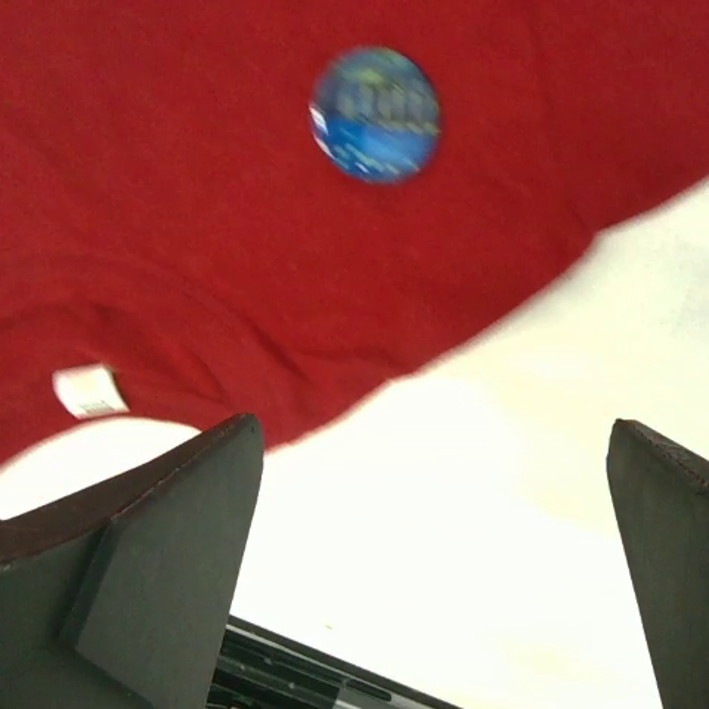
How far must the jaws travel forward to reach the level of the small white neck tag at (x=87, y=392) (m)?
0.085 meters
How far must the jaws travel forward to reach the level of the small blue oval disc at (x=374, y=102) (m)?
0.128 meters
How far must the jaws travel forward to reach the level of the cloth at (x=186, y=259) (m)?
0.108 meters
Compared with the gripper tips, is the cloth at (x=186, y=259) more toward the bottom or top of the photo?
top
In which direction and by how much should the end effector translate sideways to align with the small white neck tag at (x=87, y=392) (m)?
0.154 meters left
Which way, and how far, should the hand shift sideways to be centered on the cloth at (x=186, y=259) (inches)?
3.9 inches left
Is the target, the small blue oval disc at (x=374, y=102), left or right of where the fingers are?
left
